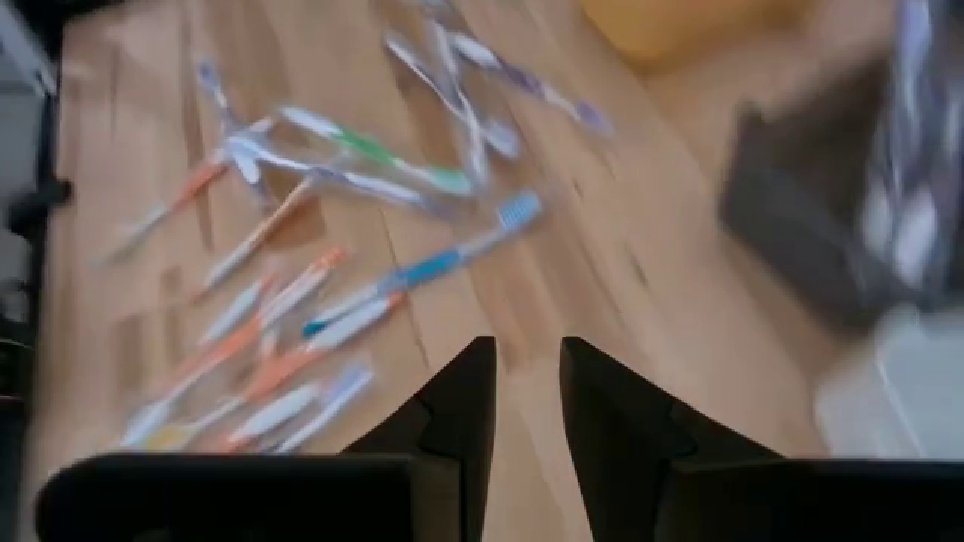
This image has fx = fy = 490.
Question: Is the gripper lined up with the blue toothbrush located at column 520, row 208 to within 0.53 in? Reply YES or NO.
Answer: NO.

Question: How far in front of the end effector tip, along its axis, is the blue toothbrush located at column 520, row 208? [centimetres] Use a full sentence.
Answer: The fingertips would draw level with the blue toothbrush located at column 520, row 208 after a forward move of 24.3 cm.

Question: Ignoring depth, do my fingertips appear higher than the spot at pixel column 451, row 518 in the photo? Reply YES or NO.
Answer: YES.

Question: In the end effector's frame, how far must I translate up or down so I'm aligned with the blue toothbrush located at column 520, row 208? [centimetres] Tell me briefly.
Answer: Go 2.3 cm down.

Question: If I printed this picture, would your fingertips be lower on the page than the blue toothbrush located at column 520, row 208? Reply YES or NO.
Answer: YES.

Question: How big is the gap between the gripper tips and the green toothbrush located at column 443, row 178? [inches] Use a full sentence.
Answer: The distance from the fingertips to the green toothbrush located at column 443, row 178 is 10.5 in.

